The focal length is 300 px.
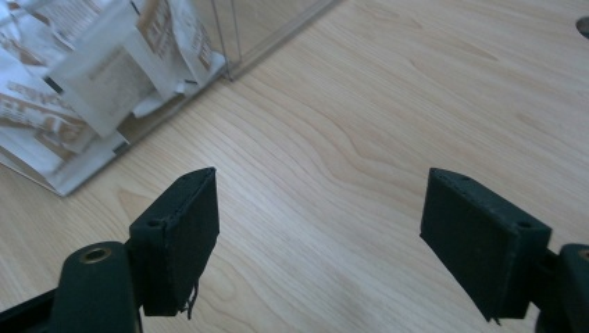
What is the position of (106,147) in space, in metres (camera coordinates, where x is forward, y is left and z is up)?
(0.192, 0.120, 0.012)

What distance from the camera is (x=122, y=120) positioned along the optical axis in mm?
190

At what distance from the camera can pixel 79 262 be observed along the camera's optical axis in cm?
6.0

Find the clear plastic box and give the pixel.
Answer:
(229, 42)

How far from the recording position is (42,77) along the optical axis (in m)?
0.15

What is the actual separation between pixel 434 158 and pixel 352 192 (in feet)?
0.21

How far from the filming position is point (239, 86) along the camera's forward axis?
0.24 m

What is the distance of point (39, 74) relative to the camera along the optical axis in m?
0.15

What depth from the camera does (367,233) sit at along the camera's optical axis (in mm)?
177

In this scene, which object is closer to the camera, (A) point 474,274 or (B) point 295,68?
(A) point 474,274

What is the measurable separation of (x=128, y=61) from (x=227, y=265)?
132 millimetres

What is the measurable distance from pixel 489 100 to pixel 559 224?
10.1cm

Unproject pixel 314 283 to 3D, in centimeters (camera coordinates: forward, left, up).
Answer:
(16.3, -1.1, -6.4)

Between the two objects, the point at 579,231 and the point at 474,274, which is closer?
the point at 474,274

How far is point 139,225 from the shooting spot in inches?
2.53

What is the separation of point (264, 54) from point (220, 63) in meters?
0.04

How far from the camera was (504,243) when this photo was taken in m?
0.07

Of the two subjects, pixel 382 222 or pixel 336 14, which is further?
pixel 336 14
